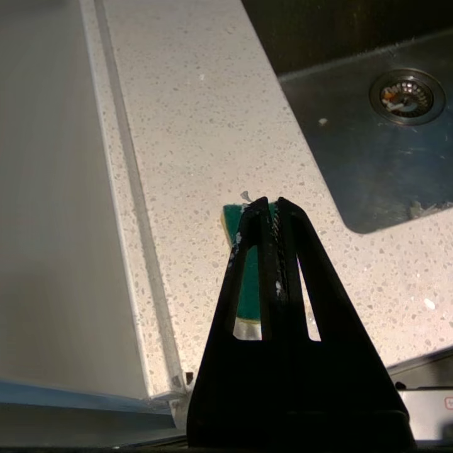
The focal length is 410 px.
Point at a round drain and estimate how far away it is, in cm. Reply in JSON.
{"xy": [408, 98], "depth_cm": 65.5}
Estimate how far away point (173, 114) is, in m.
0.388
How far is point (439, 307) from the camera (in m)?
0.300
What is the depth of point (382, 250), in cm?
32.2
